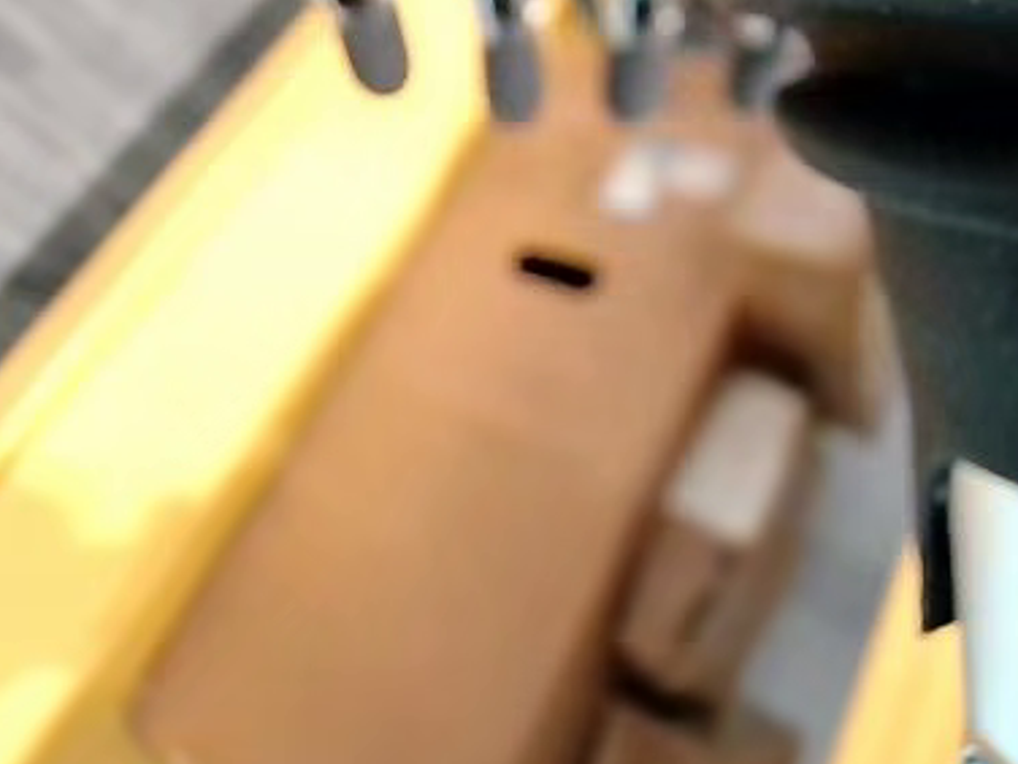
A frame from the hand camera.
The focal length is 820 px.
Guess the length of the cardboard @ (713, 570). Round it. Reply in plain English.
Answer:
It measures roughly 20 centimeters.
What gripper opening do I need for the cardboard @ (713, 570)? Round it. Reply in plain English.
Answer:
Close to 9 centimeters.
Tell me how far into the scene the cardboard @ (713, 570) sits, measured from the camera. Round it. Reply in plain English.
Answer:
48 centimeters or so.
